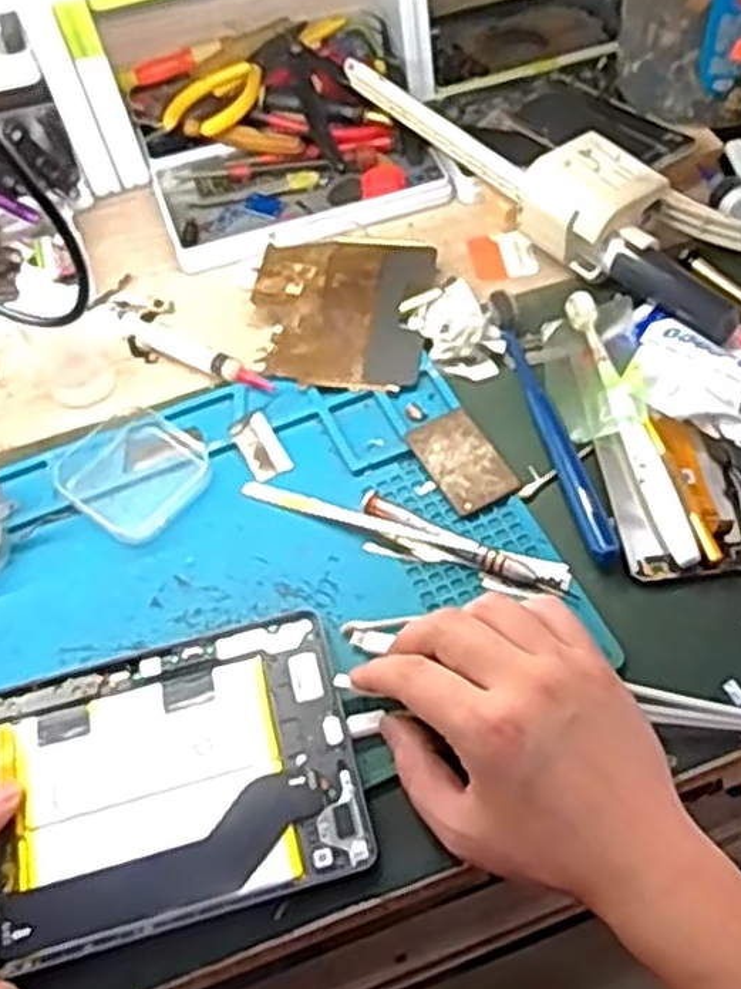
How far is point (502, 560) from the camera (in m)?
0.48
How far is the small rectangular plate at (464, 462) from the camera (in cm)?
52.0
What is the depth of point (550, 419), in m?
0.52
